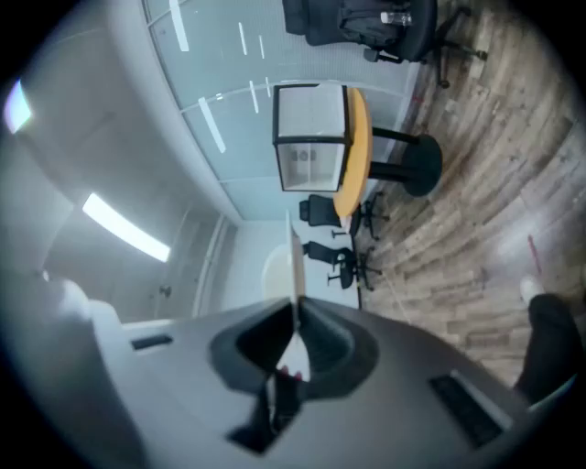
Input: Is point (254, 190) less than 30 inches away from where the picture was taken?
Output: No
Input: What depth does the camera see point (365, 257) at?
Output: 1927 millimetres
